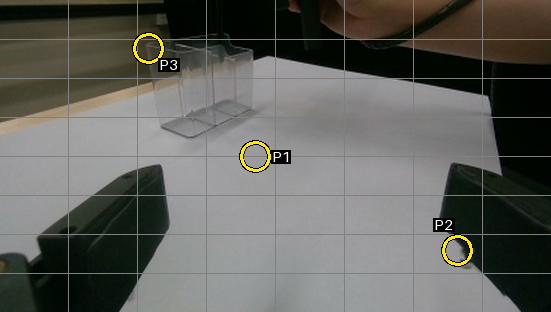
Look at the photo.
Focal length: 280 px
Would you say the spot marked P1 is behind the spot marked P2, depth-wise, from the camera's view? Yes
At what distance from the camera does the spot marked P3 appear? 305mm
